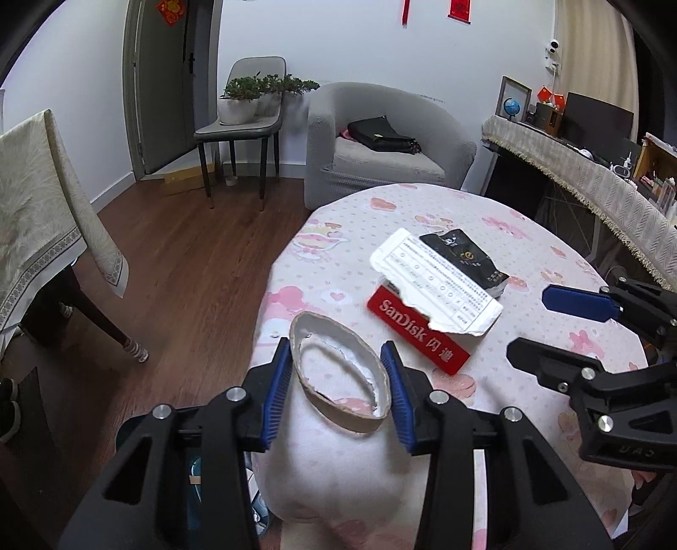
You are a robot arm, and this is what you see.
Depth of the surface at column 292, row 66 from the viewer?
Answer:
Measured from the camera, the surface at column 292, row 66 is 110.6 centimeters away.
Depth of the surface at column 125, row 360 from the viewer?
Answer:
Measured from the camera, the surface at column 125, row 360 is 59.0 centimeters away.
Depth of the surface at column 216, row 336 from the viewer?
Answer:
Measured from the camera, the surface at column 216, row 336 is 71.8 centimeters away.
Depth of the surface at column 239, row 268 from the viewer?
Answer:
Measured from the camera, the surface at column 239, row 268 is 94.2 centimeters away.
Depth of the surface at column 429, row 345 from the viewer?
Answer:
Measured from the camera, the surface at column 429, row 345 is 14.8 centimeters away.
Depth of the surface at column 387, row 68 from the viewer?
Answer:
Measured from the camera, the surface at column 387, row 68 is 109.7 centimeters away.
